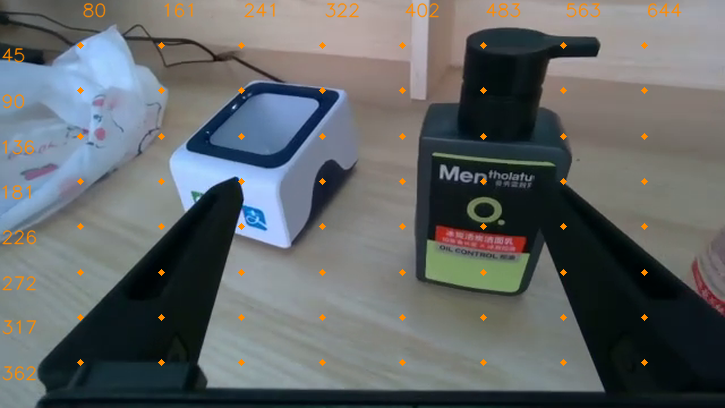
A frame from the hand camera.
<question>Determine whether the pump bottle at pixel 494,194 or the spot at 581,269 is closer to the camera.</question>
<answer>Checking the pump bottle at pixel 494,194 against the spot at 581,269, the one with less depth is the spot at 581,269.</answer>
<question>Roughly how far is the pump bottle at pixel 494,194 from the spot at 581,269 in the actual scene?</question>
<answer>A string stretched from the pump bottle at pixel 494,194 to the spot at 581,269 would measure 7.4 cm.</answer>
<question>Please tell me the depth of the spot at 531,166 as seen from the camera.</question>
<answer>The camera is separated from the spot at 531,166 by 15.2 cm.</answer>
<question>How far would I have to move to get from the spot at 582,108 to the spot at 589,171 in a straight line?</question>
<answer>In the real scene, the spot at 582,108 and the spot at 589,171 are separated by 10.5 cm, point to point.</answer>
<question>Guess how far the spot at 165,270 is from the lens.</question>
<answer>From the lens, the spot at 165,270 is about 8.6 cm away.</answer>
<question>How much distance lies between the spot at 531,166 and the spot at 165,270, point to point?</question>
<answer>From the spot at 531,166 to the spot at 165,270 it is 13.7 cm.</answer>
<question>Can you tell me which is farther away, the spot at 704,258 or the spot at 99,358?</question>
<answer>Seen from the camera, of the spot at 704,258 and the spot at 99,358 the further one is the spot at 704,258.</answer>
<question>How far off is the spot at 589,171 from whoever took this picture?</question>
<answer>Seen from the camera, the spot at 589,171 lies at a depth of 29.0 cm.</answer>
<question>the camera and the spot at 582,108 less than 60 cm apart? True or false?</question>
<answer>True.</answer>
